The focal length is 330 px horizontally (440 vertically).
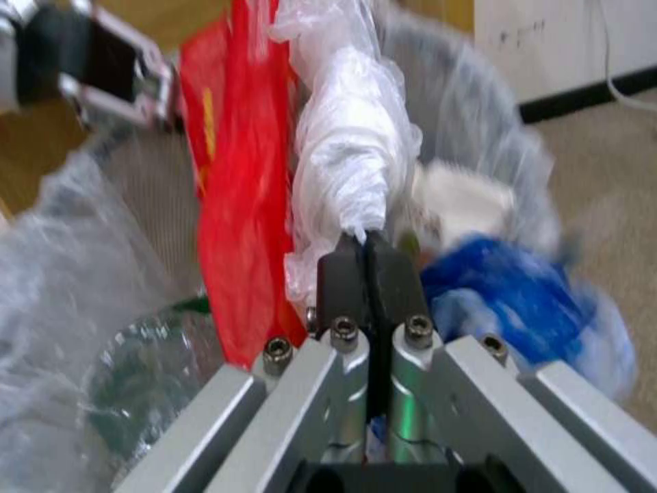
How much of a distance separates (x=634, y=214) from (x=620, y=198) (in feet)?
0.15

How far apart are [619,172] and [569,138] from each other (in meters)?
0.16

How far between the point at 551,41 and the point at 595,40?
0.11m

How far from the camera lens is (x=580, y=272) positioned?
0.56 metres

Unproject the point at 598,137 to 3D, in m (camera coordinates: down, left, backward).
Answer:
(-0.196, -0.652, -0.793)

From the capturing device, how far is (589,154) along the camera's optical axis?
76.1cm

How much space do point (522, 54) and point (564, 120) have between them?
17.7cm

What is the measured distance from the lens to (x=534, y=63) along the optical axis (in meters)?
0.87

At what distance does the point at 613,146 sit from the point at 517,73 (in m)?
0.27

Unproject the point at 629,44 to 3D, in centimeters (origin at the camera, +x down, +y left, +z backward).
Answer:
(-38.8, -77.4, -84.6)

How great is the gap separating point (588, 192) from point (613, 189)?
0.134ft

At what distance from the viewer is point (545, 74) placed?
2.888ft

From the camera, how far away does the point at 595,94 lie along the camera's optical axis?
35.04 inches

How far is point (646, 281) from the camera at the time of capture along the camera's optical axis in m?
0.52

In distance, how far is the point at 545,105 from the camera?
0.90 meters

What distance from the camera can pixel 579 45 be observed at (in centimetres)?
84.8

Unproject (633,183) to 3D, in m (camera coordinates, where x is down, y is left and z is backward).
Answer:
(-0.093, -0.612, -0.660)

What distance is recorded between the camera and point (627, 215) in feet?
2.01
